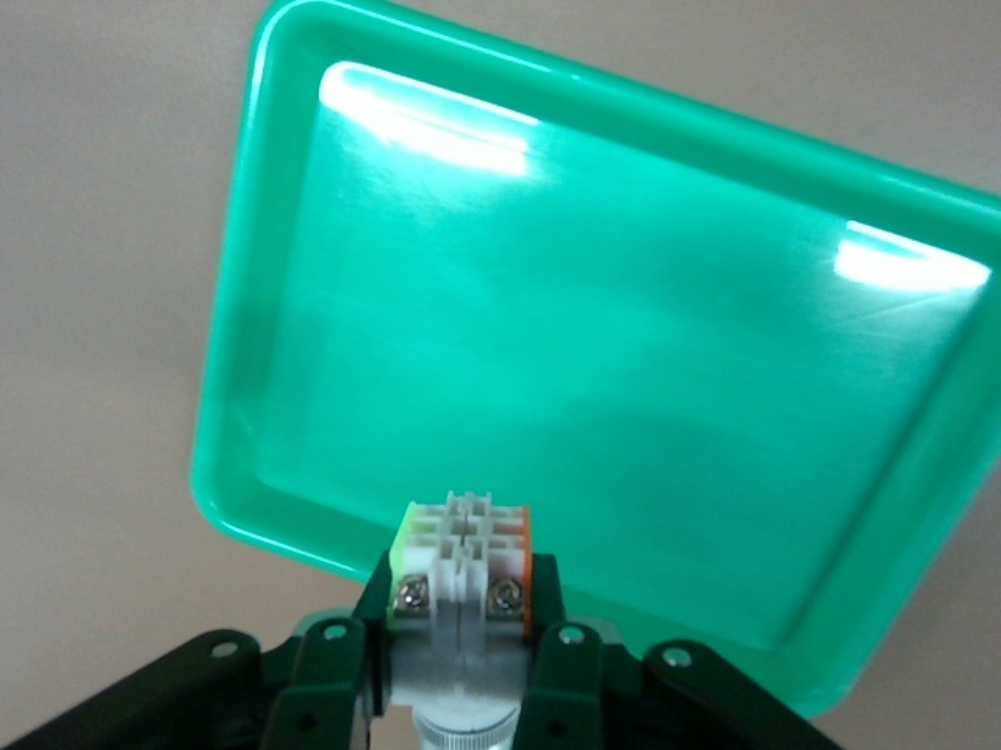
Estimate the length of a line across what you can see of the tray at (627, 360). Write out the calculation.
Physical size: about 20.8 cm
Opposite edges: (535, 533), (674, 97)
Size in pixels = sqrt((674 - 535)^2 + (533 - 97)^2) = 458 px
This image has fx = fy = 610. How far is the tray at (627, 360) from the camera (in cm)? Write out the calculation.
Depth = focal length * physical size / size in pixels = 610 * 20.8 / 458 = 27.7 cm
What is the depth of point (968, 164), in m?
0.239
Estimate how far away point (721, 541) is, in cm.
30.1
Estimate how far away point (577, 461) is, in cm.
29.6
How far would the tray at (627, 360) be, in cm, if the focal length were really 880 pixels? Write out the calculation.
Depth = focal length * physical size / size in pixels = 880 * 20.8 / 458 = 40.0 cm
